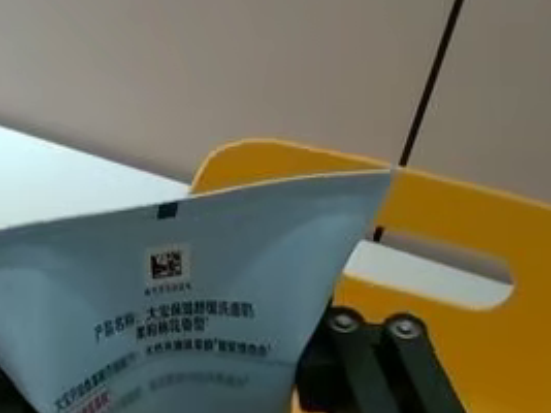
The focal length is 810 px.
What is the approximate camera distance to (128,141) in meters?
0.51

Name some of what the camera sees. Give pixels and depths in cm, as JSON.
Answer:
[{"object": "pale blue tube", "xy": [176, 304], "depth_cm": 14.7}]

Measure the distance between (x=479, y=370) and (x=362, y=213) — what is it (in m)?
0.26

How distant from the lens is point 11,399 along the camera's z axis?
0.460 feet

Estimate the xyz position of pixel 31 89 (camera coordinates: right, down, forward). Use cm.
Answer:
(-15.9, -7.6, 51.3)

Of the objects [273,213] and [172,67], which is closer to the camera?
[273,213]

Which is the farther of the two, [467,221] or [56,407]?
[467,221]

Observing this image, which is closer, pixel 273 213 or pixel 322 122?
pixel 273 213

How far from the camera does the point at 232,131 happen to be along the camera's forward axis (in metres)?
0.49

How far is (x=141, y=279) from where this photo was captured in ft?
0.47

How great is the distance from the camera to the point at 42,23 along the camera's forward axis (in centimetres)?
48.4

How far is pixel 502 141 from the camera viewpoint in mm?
450

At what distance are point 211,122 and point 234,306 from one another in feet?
1.14

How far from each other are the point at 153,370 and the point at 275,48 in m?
0.33

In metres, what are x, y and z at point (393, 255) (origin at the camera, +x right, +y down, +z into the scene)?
(0.067, 0.028, 0.495)

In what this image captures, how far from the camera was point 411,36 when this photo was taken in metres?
0.43

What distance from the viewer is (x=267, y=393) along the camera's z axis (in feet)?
0.53
